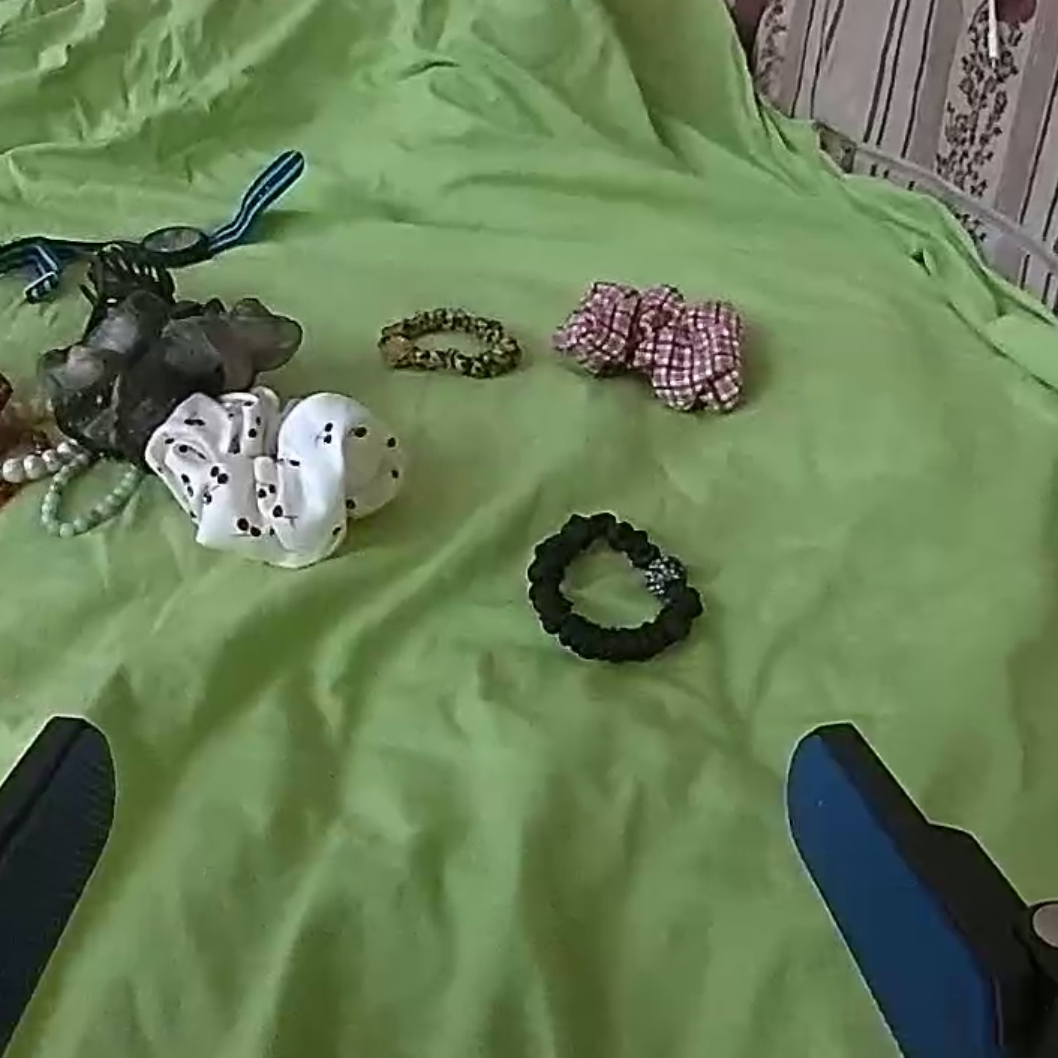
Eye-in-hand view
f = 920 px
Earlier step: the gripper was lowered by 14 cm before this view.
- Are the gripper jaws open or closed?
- Open
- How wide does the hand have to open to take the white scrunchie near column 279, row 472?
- Something like 0.064 m.
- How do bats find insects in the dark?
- Many bats use echolocation, making calls and listening for the echoes.
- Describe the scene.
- Several scrunchies and hair ties lie on a wrinkled green cloth, with a cluster of accessories on the left including beaded loops and a blue striped strap. Two dark gripper jaws with blue on them reach in from the bottom corners. Striped, flowered wallpaper or fabric shows at the top right.
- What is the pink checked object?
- It is a fabric scrunchie.
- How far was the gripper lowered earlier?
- 14 cm
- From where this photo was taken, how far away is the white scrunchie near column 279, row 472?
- Maybe 0.288 m.
